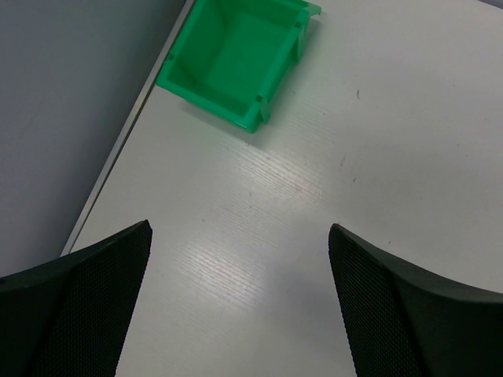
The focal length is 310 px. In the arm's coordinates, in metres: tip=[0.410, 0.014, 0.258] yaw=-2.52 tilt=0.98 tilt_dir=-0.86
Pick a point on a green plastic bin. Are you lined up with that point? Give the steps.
Green plastic bin: pixel (233, 53)
Where the gripper would land if lowered vertically: (274, 223)
Offset right in the image ≈ -0.055 m
Offset up in the image ≈ 0.227 m
Image right, in the arm's axes = (cos(yaw), sin(yaw)) = (cos(-2.52), sin(-2.52)) = (-0.813, -0.582)
Image up, in the arm's axes = (-sin(yaw), cos(yaw)) = (0.582, -0.813)
Move = offset right × image right + offset up × image up = -0.055 × (-0.813, -0.582) + 0.227 × (0.582, -0.813) = (0.177, -0.153) m
Target = tip + move = (0.410, 0.014) + (0.177, -0.153) = (0.587, -0.139) m
Length of the move = √(0.177² + (-0.153)²) = 0.234 m
Lined up (within 0.02 m)? 0.234 ≥ 0.02, so no
